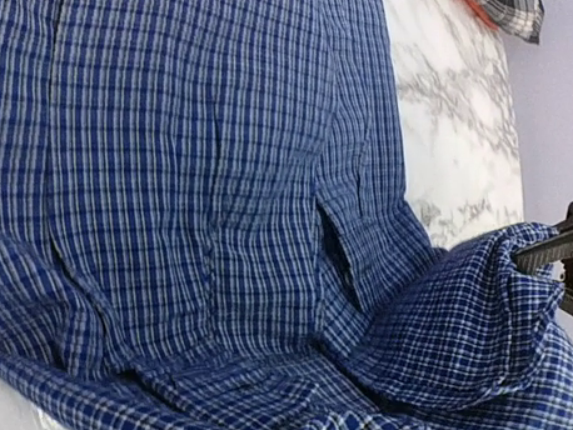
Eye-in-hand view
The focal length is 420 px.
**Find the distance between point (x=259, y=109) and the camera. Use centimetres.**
Approximately 22 cm.

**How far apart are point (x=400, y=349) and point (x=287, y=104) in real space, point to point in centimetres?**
~15 cm

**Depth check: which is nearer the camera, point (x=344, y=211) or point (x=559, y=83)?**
Going with point (x=344, y=211).

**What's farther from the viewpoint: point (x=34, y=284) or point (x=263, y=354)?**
Point (x=263, y=354) lies farther out.

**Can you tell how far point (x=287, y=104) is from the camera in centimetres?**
23 cm, roughly.

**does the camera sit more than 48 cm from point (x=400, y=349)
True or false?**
False.

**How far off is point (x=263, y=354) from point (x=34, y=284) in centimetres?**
I get 12 cm.

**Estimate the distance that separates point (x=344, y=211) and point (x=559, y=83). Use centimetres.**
Close to 56 cm.

